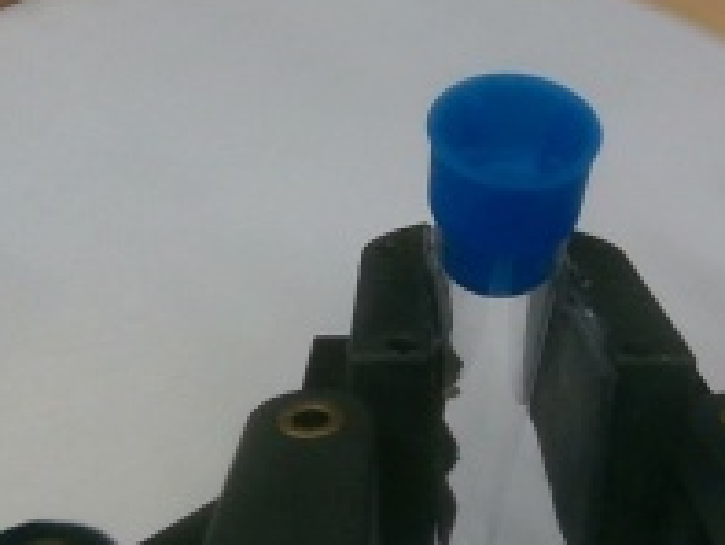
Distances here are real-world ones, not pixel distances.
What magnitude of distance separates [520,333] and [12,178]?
28.3 cm

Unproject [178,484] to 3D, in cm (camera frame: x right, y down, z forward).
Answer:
(-5.3, 6.2, 23.8)

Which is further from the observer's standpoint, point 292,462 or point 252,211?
point 252,211

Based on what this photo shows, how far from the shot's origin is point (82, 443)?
247 millimetres

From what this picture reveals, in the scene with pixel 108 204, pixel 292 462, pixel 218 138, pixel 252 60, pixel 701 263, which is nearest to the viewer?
pixel 292 462

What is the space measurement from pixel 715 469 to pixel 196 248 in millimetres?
248

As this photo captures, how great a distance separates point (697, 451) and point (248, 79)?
31.4 cm

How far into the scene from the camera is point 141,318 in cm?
27.6

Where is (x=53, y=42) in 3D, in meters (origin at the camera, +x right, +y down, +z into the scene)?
(-0.142, -0.106, 0.374)

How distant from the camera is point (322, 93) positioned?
0.348 m

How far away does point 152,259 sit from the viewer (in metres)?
0.292

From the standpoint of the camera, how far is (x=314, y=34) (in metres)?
0.375

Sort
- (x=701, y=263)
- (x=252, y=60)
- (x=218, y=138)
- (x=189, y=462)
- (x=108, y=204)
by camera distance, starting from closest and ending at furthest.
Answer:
(x=189, y=462)
(x=701, y=263)
(x=108, y=204)
(x=218, y=138)
(x=252, y=60)

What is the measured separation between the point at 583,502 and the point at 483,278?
2.5cm

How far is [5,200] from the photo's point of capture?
31.1 centimetres

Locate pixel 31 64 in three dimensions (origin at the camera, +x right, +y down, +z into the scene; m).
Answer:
(-0.148, -0.093, 0.364)

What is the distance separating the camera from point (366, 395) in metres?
0.078

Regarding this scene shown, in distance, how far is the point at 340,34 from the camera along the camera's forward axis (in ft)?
1.231

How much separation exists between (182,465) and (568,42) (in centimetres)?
25.9

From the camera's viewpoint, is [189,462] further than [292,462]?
Yes

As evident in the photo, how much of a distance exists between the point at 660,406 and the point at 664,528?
0.53 inches

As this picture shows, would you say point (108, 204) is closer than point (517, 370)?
No

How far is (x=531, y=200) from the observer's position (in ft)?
0.230
